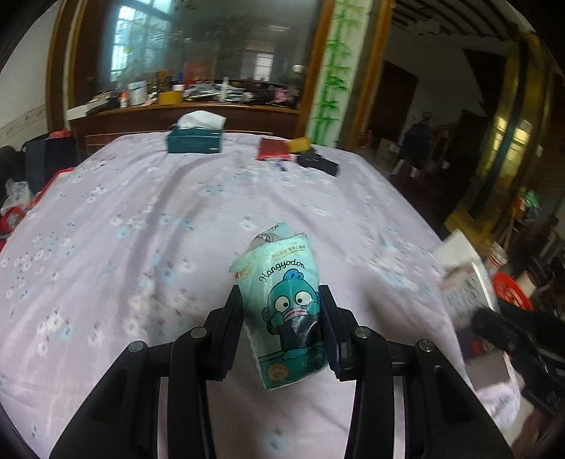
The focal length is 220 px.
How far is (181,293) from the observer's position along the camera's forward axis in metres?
0.205

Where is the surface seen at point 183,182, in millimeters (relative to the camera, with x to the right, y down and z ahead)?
(-182, -96, 367)

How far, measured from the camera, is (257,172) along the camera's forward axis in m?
0.450

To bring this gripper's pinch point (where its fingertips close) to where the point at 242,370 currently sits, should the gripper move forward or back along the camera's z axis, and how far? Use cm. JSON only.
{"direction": "forward", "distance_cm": 2.8}

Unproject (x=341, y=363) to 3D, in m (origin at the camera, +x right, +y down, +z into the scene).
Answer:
(0.022, 0.047, 0.067)

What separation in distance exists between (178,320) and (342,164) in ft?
1.889

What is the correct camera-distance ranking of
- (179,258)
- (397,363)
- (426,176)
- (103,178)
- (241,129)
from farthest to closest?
1. (426,176)
2. (241,129)
3. (103,178)
4. (179,258)
5. (397,363)

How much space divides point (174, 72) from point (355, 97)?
2.783 feet

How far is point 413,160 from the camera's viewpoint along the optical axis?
2630 mm

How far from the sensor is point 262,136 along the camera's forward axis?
2.138 ft

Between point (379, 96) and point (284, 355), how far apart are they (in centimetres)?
502.2

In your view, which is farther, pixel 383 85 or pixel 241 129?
pixel 383 85

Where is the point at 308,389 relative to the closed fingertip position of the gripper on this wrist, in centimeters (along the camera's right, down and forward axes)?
(2.4, 9.9, 2.2)

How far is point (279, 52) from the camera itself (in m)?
0.713

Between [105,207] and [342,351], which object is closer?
[342,351]

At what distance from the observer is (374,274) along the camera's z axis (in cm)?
27.4

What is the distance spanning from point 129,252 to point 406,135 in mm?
3188

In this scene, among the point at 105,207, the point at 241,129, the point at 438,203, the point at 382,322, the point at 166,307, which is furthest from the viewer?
the point at 438,203

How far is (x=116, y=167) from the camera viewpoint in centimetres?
38.5

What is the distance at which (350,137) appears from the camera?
90.3 cm

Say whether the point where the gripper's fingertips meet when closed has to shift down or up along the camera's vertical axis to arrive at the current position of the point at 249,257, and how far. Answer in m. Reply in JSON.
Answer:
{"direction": "up", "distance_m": 0.022}

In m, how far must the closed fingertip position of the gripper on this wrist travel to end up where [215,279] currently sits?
0.122

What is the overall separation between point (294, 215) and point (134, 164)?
39.9 cm

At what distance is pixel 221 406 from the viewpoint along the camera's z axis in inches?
5.07

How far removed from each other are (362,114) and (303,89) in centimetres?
28.9

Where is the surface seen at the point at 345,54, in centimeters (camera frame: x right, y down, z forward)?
(30.2, -84.8, 73.0)

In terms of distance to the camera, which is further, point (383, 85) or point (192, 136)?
point (383, 85)
